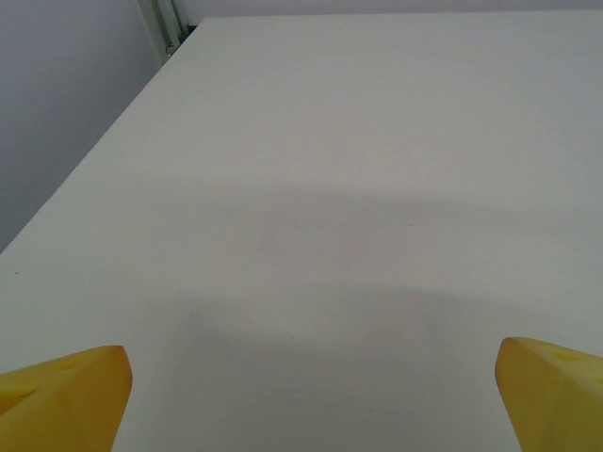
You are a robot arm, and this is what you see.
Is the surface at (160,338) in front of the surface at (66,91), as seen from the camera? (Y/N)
Y

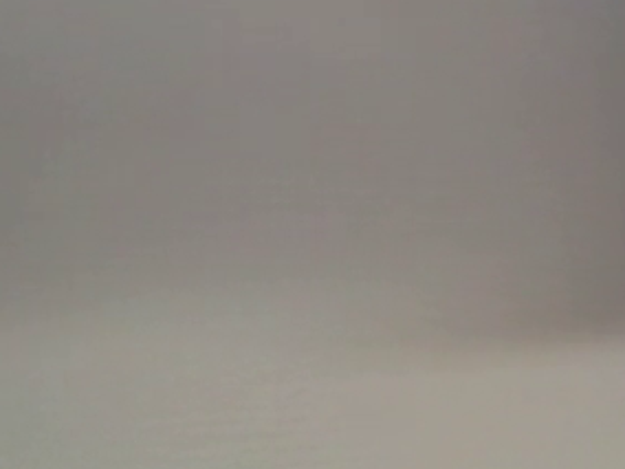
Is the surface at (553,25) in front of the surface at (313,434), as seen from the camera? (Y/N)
N

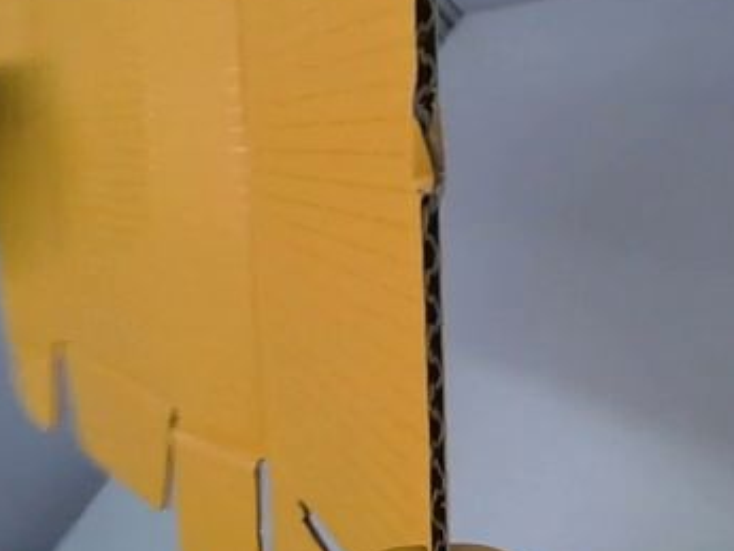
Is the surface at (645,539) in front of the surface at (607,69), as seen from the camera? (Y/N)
Y

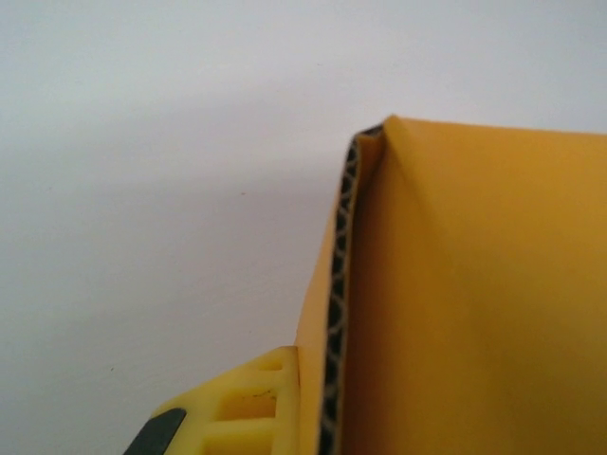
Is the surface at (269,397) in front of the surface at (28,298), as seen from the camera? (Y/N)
Y

